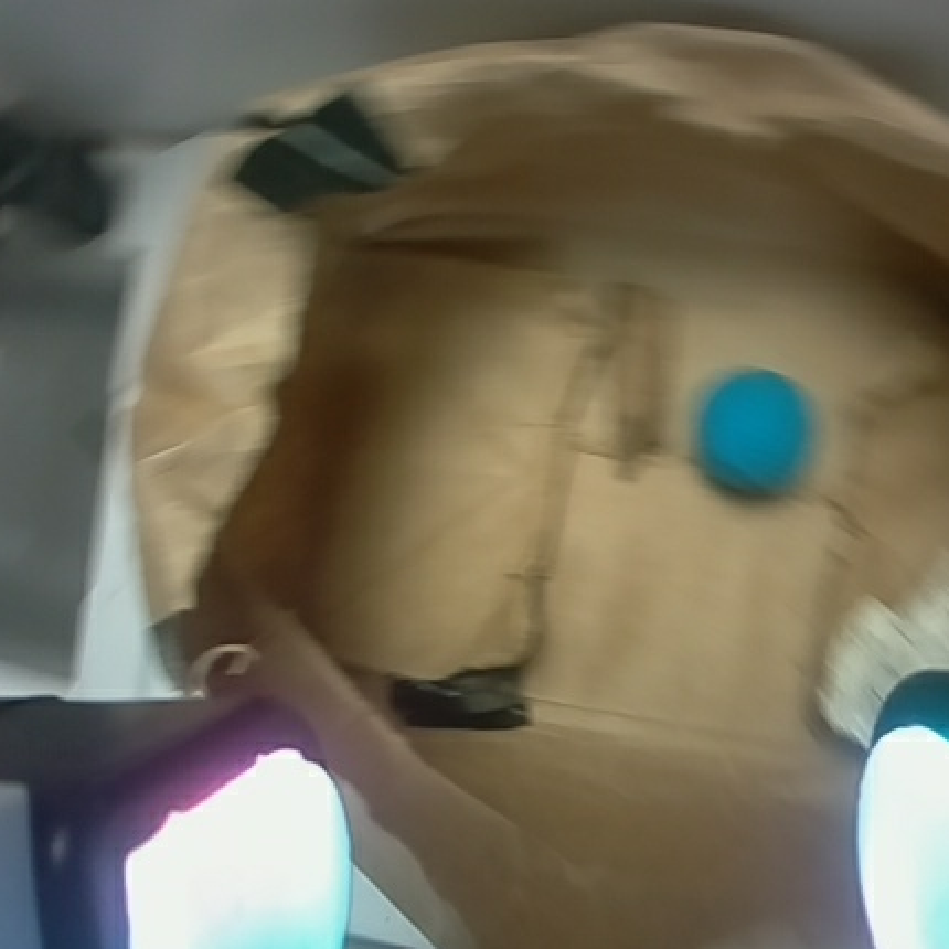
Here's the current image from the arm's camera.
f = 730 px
Prompt: Find the true width of the blue ball.
Response: 0.038 m

Prompt: Quick one: depth of the blue ball?
Response: 0.231 m

Prompt: between the brown paper bag and the white paper which is further from camera
Response: the white paper

